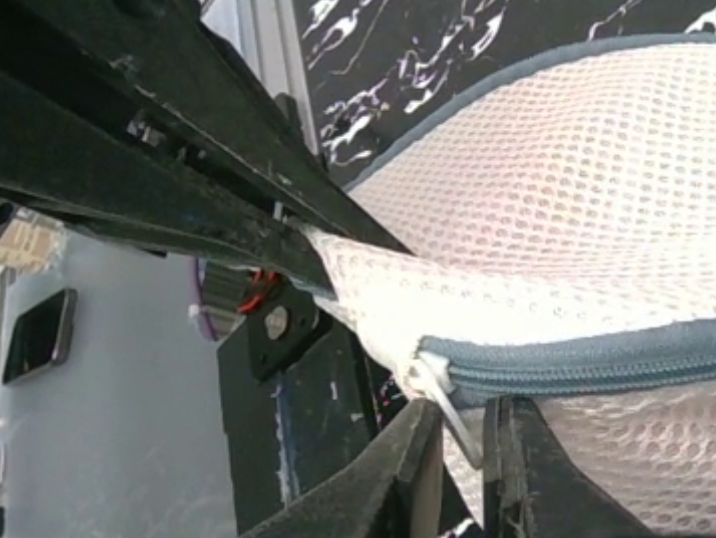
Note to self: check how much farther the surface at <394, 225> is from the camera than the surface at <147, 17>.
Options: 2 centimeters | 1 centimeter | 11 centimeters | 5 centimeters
5 centimeters
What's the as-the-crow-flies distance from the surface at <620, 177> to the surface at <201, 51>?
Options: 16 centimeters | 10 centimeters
10 centimeters
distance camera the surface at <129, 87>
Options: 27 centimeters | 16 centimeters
16 centimeters
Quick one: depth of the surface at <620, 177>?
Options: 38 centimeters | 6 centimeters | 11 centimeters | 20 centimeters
20 centimeters
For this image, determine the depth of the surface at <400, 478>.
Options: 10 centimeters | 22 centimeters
10 centimeters
